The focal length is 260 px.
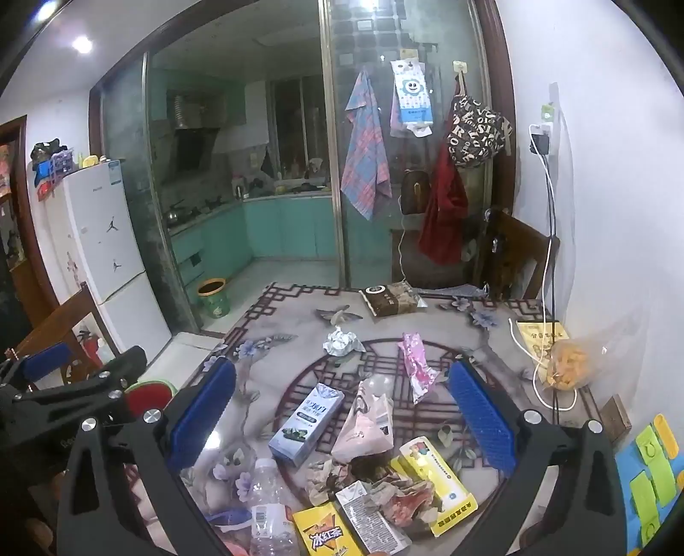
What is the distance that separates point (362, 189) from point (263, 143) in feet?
8.335

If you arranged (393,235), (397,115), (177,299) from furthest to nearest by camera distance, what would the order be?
(177,299) > (393,235) > (397,115)

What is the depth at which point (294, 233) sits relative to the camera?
277.6 centimetres

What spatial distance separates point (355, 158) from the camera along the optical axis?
98.6 centimetres

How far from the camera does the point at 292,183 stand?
9.681 ft

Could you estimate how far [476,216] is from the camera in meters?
1.034

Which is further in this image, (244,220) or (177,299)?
(244,220)

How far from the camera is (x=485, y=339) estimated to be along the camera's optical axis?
1.794ft

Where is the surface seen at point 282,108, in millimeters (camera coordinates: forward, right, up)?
(2633, -748, 2214)

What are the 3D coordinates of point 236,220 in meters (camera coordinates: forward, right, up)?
(2.610, -1.152, 0.734)

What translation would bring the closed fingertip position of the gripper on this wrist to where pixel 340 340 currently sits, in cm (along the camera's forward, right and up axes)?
(39.7, -0.7, -6.9)

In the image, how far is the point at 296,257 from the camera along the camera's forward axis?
292.3 centimetres

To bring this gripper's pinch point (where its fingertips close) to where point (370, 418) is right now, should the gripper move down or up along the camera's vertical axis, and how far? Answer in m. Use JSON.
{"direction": "down", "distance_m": 0.148}

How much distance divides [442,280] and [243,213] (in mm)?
2361

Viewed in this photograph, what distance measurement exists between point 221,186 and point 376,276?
8.628 feet

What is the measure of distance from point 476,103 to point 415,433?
1.028m

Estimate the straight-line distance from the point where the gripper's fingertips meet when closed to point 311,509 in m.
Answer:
0.264

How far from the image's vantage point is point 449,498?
0.223 m

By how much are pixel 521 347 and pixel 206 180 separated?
325.8cm

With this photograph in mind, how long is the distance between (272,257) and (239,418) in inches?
107.54

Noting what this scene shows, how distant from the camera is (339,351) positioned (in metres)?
0.530

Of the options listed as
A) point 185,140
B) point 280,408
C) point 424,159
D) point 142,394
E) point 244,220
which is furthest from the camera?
point 244,220

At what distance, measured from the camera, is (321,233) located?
271.4cm

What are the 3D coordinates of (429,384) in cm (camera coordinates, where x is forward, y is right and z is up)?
(41.5, 14.9, -16.5)

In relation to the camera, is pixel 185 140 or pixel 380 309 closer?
pixel 380 309

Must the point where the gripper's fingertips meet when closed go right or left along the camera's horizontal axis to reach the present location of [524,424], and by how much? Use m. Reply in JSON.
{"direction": "right", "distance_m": 0.056}

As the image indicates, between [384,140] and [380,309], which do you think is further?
[384,140]
